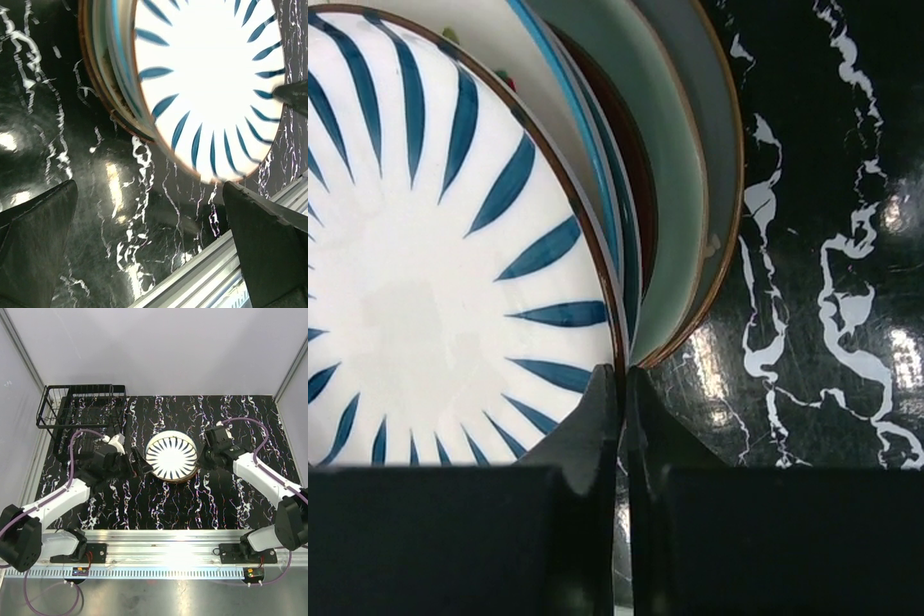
### What's the depth to the pale green plate at (665, 156)? Reply in plain English.
The pale green plate at (665, 156) sits 18.0 cm from the camera.

### How far does the spot at pixel (860, 388) lie from the point of view of this shot? Reply in plain English.
Measured from the camera, the spot at pixel (860, 388) is 22.7 cm away.

### Estimate the camera's range to the spot at pixel (563, 102). Reply in plain English.
The z-distance from the camera to the spot at pixel (563, 102) is 14.0 cm.

